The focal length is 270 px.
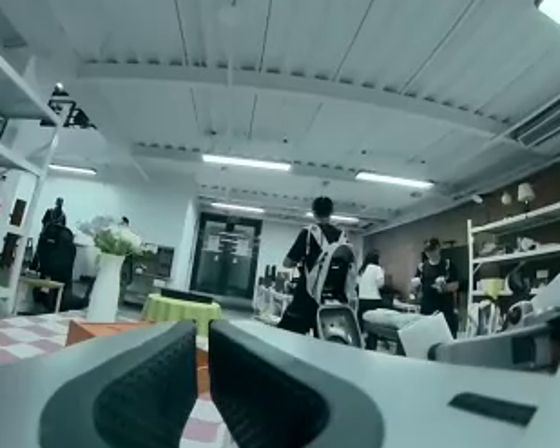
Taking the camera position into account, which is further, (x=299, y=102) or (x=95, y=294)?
(x=299, y=102)

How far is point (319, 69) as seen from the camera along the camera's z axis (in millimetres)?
2457

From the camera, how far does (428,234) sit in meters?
5.038

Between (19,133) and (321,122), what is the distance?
326.0 centimetres

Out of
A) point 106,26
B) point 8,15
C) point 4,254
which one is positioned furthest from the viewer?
point 4,254

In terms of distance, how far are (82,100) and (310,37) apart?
8.529 feet

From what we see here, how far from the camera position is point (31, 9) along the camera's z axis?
123.5 cm

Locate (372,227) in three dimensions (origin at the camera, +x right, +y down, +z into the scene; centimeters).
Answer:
(185.7, 8.9, 567.5)

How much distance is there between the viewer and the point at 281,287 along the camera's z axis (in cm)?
479.4

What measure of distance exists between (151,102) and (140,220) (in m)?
2.203

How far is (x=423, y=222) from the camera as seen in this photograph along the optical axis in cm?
520.0

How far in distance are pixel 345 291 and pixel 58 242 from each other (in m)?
2.527

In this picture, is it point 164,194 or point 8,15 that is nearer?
point 8,15

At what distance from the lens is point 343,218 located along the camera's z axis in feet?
17.376

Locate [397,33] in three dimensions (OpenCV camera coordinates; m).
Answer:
(1.055, -1.496, 1.970)

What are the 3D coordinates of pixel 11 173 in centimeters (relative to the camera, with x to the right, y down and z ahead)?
(-186.5, -31.8, 131.7)

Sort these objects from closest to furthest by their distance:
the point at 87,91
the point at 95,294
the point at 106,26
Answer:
the point at 95,294 → the point at 106,26 → the point at 87,91

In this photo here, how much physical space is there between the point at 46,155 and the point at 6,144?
499 mm

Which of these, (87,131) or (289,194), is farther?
(289,194)

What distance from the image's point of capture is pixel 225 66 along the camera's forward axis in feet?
7.815

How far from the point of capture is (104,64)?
2.166 m

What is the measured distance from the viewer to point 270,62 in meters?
2.356

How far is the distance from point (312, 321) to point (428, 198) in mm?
4059
